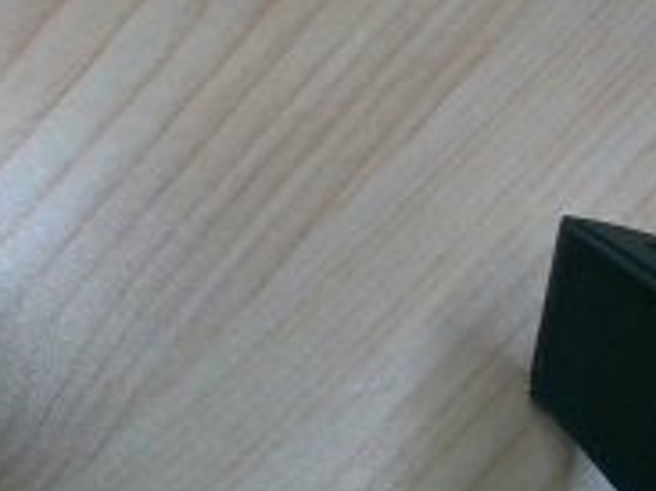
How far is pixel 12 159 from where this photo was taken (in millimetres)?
111

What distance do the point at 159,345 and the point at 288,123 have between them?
41mm

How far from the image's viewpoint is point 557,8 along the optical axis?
14.2cm

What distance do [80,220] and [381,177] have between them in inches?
1.78

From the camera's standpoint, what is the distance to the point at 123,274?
0.348 feet

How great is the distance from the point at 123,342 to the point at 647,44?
10.0 cm

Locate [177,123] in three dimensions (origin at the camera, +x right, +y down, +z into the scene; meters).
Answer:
(-0.023, -0.019, 0.118)

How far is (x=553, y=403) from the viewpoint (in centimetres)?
10.5

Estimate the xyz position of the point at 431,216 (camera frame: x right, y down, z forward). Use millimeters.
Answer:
(14, -4, 119)

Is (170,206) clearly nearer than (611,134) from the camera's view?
Yes

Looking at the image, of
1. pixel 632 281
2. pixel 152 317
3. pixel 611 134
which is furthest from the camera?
pixel 611 134

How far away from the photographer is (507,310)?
115 millimetres

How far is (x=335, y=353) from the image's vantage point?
10.7cm

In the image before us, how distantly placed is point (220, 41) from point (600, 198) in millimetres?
63

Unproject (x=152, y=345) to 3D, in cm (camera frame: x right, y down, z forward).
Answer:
(-2.4, 1.3, 10.2)

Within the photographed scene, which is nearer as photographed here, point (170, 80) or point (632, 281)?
point (632, 281)

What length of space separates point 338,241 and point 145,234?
28 mm

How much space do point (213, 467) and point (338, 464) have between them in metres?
0.02

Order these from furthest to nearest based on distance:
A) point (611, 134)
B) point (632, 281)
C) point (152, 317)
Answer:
point (611, 134) → point (152, 317) → point (632, 281)

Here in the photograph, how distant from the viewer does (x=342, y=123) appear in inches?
4.88

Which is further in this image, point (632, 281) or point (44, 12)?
point (44, 12)

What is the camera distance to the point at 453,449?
0.10 m

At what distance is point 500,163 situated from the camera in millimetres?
126
